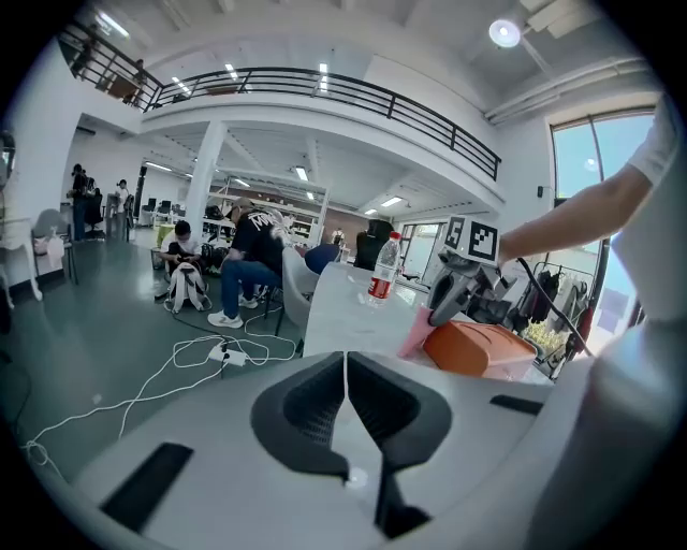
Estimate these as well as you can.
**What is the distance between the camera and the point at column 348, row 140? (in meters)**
1.972

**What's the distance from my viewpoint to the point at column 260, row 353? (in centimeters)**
101.4

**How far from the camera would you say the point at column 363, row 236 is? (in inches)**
61.0

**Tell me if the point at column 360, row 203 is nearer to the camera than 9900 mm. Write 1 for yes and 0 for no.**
1

